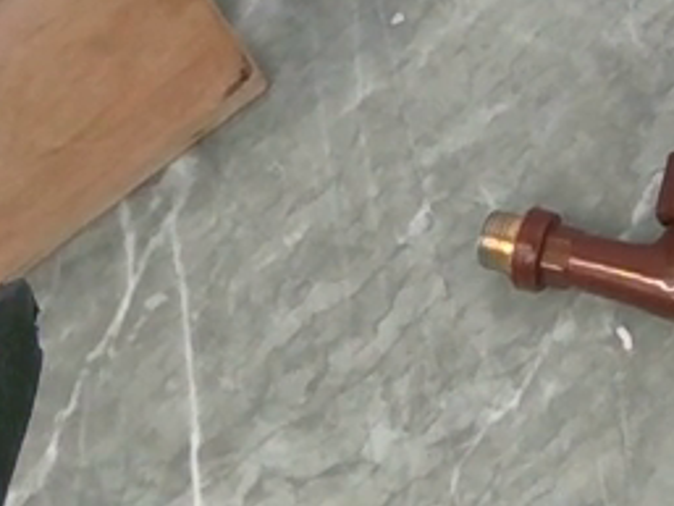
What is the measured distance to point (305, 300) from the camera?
41.3 cm

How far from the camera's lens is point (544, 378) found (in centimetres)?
37.2

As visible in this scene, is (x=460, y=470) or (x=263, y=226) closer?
(x=460, y=470)

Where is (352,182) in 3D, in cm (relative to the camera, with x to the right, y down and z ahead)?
(0.6, -2.7, 42.1)

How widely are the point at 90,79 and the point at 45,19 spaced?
41 millimetres

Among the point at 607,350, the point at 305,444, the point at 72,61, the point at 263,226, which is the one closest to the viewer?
the point at 607,350

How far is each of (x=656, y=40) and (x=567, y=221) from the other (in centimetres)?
7.4

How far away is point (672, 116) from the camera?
38.3cm

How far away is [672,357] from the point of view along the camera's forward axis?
1.177ft

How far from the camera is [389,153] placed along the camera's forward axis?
0.419 metres

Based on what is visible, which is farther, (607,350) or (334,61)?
(334,61)

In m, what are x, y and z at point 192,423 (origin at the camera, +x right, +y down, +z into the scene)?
(-0.051, 0.060, 0.415)

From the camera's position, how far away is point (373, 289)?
1.327 feet

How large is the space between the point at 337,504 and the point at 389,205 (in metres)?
0.106

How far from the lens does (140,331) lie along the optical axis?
1.425 ft

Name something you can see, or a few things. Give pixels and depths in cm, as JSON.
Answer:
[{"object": "brown tap", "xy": [664, 239], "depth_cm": 35.1}]

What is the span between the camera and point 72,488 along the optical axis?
1.391 feet

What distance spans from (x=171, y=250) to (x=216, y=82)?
67 millimetres
